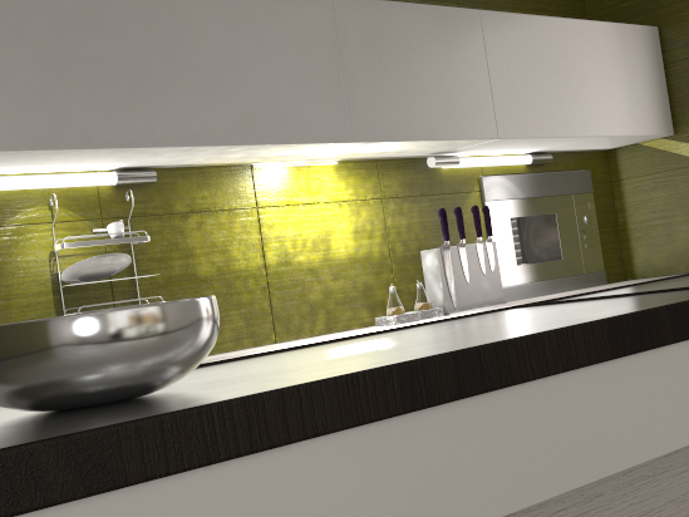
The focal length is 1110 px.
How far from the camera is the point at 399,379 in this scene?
117 cm

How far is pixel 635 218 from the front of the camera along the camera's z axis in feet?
14.8

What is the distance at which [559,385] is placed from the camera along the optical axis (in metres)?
1.35

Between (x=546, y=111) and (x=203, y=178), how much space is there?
49.8 inches

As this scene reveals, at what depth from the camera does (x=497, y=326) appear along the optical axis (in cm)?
169

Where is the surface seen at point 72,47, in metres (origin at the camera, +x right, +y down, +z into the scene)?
(-0.64, -0.50, 2.64)

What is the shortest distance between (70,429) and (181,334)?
0.75ft

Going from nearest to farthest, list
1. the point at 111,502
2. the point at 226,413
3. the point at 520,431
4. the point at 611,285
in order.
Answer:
the point at 111,502, the point at 226,413, the point at 520,431, the point at 611,285

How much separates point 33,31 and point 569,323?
5.23 ft

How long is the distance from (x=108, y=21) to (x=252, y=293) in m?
0.95

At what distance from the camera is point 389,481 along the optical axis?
1156 millimetres

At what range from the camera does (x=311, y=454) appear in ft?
3.59

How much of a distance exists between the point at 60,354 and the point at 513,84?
2765mm

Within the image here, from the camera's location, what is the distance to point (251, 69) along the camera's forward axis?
117 inches

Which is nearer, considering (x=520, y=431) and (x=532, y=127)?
(x=520, y=431)

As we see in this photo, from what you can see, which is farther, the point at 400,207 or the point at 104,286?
the point at 400,207

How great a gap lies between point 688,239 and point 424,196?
1.19 meters

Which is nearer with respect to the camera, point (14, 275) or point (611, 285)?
point (14, 275)

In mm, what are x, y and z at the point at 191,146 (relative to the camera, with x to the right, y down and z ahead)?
(-387, -284, 2831)

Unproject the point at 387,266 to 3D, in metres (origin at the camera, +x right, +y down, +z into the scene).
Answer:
(0.14, 0.03, 3.69)

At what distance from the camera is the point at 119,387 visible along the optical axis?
1.21 meters

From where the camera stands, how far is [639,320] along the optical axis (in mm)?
1471

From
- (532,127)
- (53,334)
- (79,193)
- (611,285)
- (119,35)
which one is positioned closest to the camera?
(53,334)
